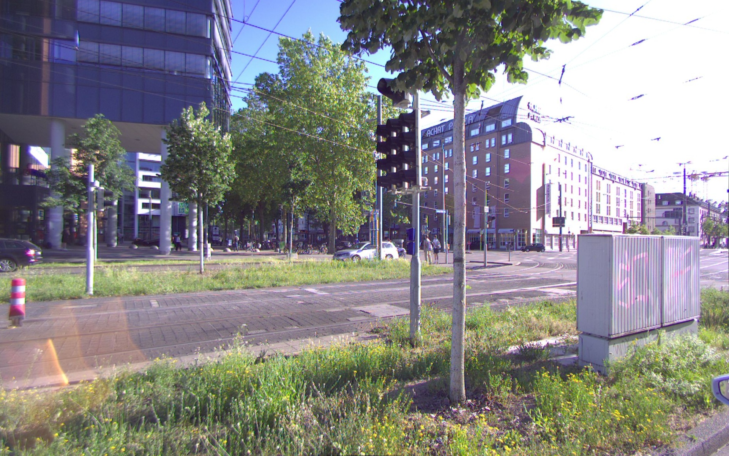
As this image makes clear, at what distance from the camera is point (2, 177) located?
34913 millimetres

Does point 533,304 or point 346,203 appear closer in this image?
point 533,304

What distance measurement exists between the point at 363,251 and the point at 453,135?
1830 cm

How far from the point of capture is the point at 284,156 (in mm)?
33126

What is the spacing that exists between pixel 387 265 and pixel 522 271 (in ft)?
21.4

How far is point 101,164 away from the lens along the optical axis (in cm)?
2102

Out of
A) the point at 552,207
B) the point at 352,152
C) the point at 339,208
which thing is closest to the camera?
the point at 352,152

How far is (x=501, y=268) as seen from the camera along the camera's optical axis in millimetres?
19912

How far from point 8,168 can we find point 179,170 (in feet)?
111

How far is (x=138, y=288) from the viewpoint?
10738 mm

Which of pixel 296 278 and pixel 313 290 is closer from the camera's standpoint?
pixel 313 290

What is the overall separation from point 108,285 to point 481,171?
74681mm

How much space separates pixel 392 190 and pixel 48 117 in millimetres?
34081

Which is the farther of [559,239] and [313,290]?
[559,239]

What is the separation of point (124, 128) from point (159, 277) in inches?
982

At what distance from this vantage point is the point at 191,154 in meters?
13.9

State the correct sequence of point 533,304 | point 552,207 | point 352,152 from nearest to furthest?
point 533,304 < point 352,152 < point 552,207

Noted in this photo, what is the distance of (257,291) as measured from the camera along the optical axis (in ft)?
35.9

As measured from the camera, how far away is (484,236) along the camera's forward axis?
7669cm

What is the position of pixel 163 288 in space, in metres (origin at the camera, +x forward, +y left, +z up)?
(11.01, 5.99, -1.64)

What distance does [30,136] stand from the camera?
33.9 meters

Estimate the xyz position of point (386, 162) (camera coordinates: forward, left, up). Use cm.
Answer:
(581, -30, 102)

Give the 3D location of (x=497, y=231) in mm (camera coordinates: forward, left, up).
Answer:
(74103, -25825, -226)
